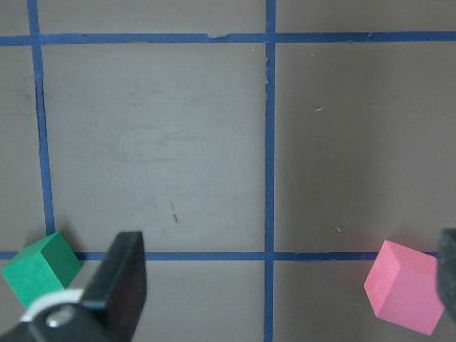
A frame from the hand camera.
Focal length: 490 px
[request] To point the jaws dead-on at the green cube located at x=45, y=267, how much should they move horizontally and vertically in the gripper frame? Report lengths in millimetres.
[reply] left by 224, down by 168
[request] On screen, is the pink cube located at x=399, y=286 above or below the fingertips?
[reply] below
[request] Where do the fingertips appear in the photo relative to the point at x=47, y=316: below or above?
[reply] above
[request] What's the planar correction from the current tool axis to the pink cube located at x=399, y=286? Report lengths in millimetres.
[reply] right by 120, down by 180
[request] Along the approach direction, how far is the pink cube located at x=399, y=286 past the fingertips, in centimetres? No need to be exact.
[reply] 28
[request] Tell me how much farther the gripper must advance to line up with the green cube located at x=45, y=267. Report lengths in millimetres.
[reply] 288
